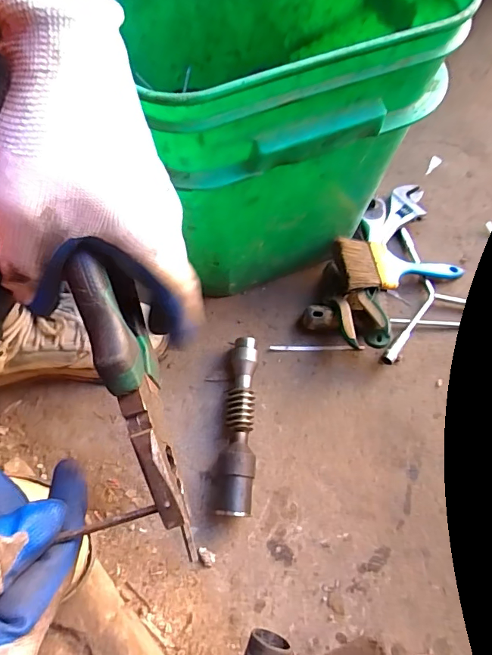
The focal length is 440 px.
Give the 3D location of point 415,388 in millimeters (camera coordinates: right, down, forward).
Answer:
(222, 80, 568)

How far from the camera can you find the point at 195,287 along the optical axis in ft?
0.780

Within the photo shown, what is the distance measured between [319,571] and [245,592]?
0.085 m

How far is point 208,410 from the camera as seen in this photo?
0.546 meters

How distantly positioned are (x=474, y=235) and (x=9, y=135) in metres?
0.643

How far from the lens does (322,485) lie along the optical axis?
0.520 m

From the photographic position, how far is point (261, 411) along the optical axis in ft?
1.812

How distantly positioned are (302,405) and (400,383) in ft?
0.434

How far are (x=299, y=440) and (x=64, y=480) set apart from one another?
35.0 cm

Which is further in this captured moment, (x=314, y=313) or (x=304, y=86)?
(x=314, y=313)

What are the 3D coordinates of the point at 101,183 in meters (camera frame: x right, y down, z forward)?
(-0.062, -0.062, 0.187)

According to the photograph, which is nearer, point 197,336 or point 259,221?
point 259,221

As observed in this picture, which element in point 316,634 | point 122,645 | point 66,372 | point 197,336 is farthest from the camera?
point 197,336

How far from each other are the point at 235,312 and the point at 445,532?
1.211 feet

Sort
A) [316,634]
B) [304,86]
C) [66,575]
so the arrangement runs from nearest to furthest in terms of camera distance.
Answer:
1. [66,575]
2. [304,86]
3. [316,634]

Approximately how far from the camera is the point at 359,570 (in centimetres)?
49.1

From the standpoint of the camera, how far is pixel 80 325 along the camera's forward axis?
501 mm

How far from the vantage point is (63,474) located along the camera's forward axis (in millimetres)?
238

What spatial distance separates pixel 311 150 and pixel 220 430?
337 millimetres

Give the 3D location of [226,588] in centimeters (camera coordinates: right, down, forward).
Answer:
(-2.1, 28.7, 47.9)

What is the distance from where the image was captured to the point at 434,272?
1.955 feet

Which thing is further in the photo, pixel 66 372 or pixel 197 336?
pixel 197 336

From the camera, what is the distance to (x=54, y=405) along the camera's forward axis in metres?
0.544
